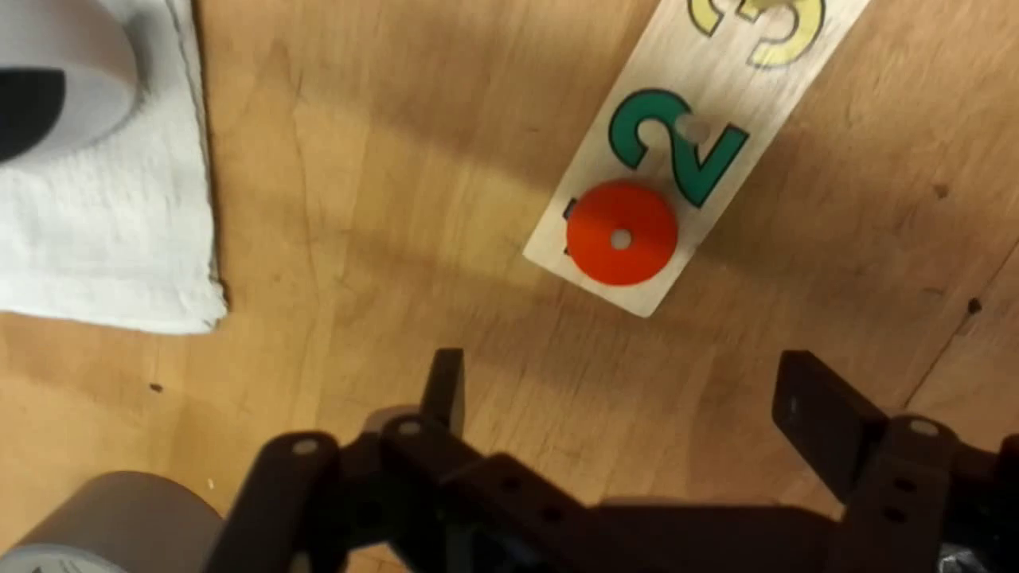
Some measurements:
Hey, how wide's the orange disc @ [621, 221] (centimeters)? 3.7 cm
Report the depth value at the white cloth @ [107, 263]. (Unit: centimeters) 23.7 cm
